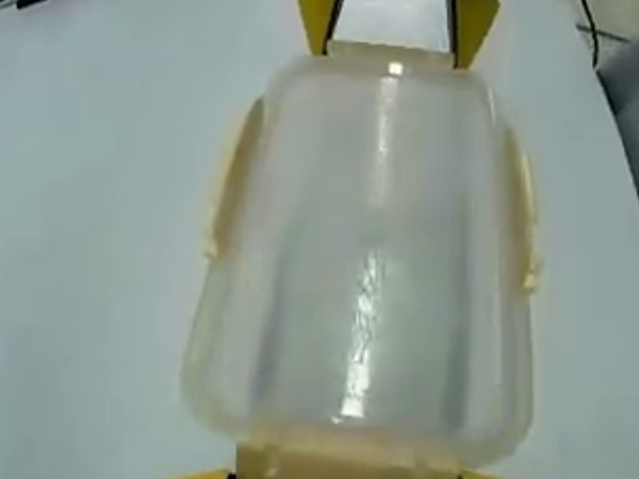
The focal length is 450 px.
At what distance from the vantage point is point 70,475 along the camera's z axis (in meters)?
0.204

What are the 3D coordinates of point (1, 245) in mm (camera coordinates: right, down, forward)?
(-256, 0, 292)

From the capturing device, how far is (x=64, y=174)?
323 mm

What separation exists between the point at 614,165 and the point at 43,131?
50.1cm

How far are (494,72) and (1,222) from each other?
0.442m

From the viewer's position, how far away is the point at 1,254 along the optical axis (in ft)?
0.945

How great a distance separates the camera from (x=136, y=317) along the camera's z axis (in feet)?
0.833

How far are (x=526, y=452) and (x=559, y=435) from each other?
0.023 m

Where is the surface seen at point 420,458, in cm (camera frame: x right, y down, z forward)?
(2.6, 5.8, 10.5)

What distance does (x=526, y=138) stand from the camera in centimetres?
31.3

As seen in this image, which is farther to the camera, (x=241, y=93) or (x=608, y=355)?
(x=241, y=93)

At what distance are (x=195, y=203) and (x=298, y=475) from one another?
221mm

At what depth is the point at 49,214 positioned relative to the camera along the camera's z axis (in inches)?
11.91

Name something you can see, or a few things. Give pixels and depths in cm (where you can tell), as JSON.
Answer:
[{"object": "clear plastic food container", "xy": [365, 277]}, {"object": "pale yellow latch", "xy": [346, 477], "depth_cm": 10.5}]

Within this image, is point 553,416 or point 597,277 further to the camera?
point 597,277

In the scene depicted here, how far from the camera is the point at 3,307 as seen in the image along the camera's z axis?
26.4cm

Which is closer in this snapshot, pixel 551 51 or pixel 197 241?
pixel 197 241

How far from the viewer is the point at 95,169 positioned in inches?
12.62
